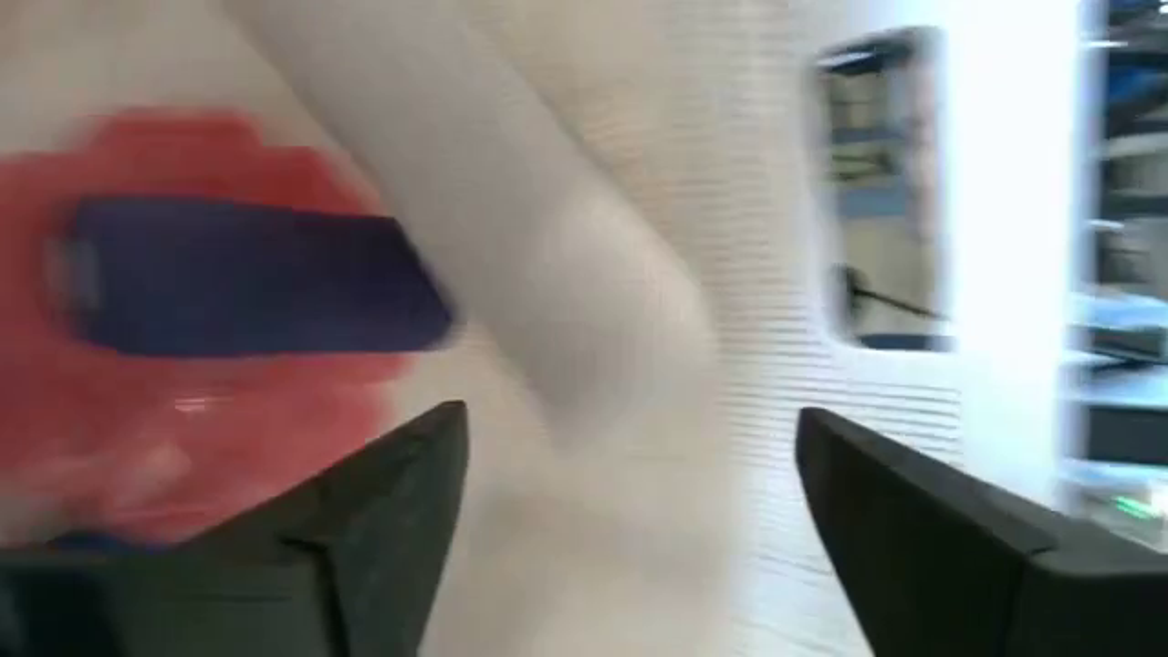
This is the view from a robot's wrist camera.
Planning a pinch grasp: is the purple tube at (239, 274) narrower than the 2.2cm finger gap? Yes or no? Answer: No
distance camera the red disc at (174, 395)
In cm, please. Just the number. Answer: 15.3
